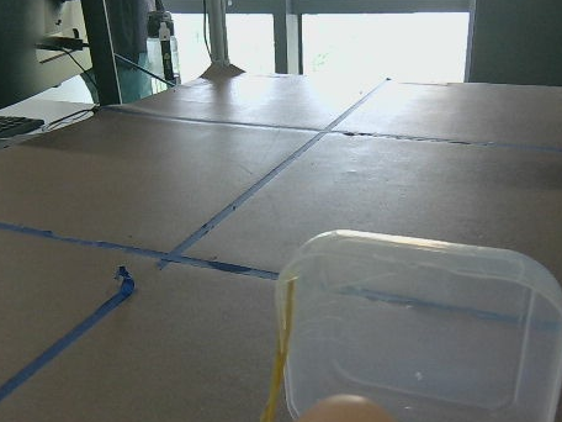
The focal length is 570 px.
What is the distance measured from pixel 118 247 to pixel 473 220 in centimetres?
33.2

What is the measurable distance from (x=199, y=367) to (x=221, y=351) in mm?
19

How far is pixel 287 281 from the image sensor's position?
21.2 cm

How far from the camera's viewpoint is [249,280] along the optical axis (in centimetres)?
46.0

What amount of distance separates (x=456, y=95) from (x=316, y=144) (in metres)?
0.377

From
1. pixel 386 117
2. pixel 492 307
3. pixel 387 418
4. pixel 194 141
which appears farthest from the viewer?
pixel 386 117

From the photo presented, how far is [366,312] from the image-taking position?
8.60 inches

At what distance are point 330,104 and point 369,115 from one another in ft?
0.318

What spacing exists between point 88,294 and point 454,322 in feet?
1.052

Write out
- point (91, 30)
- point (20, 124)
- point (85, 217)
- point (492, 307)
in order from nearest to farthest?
point (492, 307) → point (85, 217) → point (91, 30) → point (20, 124)

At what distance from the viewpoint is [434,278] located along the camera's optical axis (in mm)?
201

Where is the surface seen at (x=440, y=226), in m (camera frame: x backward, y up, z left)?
(-0.535, -0.014, -0.150)

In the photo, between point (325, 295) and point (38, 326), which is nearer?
point (325, 295)

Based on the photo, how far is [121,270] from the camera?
455mm

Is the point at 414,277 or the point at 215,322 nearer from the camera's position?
the point at 414,277

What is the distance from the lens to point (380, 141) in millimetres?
788

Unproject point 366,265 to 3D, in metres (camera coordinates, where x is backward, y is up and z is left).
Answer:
(-0.204, -0.020, -0.031)

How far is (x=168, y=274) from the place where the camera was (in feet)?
1.556

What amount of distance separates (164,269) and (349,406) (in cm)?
34.3

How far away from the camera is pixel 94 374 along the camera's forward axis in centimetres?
36.3

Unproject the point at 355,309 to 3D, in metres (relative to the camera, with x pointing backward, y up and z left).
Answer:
(-0.218, -0.037, -0.028)

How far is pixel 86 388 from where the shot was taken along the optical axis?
353 mm

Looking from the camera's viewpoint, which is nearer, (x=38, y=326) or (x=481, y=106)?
(x=38, y=326)
